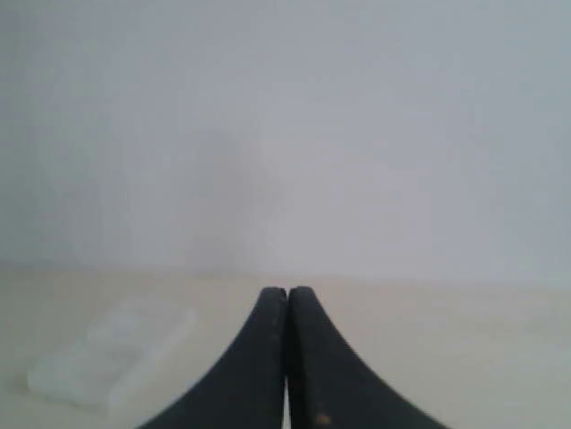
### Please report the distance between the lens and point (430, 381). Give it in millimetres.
484 millimetres.

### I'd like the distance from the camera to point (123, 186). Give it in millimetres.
757 millimetres.

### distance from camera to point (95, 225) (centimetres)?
79.0 centimetres.

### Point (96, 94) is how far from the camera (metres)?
0.708 metres.

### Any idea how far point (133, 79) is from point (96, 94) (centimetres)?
6.9 centimetres.

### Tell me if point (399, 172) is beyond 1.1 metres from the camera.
No.

